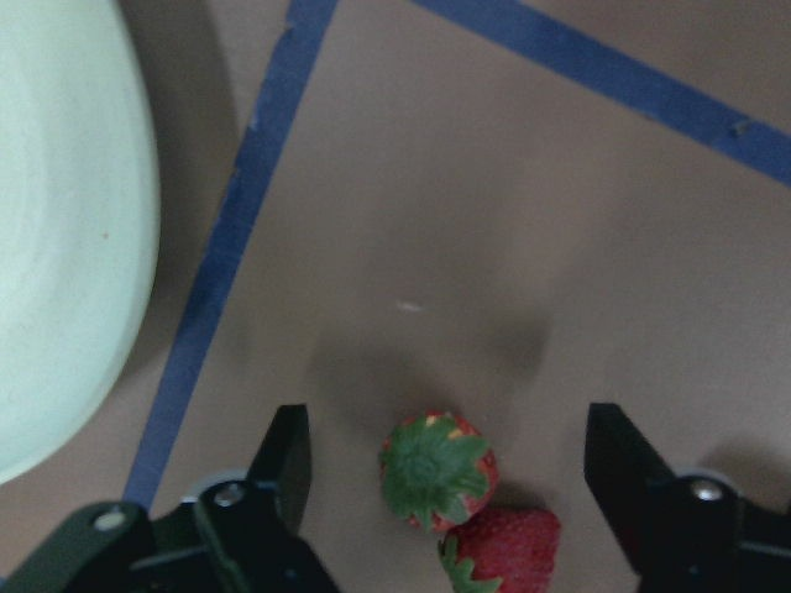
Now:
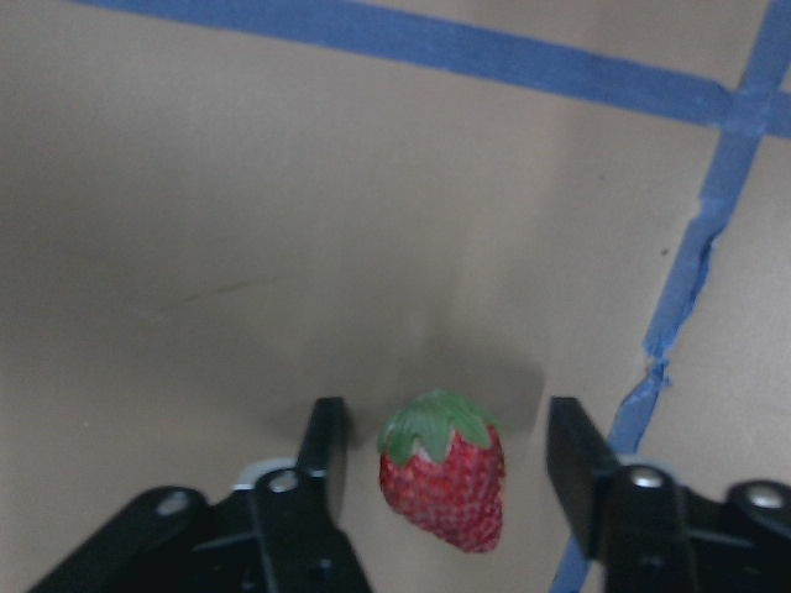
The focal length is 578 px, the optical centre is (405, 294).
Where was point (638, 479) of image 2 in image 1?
on the gripper
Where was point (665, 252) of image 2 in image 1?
out of view
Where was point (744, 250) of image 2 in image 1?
out of view
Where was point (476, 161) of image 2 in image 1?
out of view
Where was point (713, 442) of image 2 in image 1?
out of view
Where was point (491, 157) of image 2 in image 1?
out of view
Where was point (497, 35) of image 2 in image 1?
out of view
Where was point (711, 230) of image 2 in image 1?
out of view
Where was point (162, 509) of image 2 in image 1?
on the gripper
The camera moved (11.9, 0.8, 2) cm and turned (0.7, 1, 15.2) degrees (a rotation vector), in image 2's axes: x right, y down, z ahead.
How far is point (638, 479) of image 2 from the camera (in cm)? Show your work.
In image 1: it moves with the camera, so can't triangulate
Estimated depth ≈ 11.2 cm
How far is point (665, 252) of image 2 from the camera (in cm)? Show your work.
In image 1: out of view, so can't triangulate
Estimated depth ≈ 14.1 cm
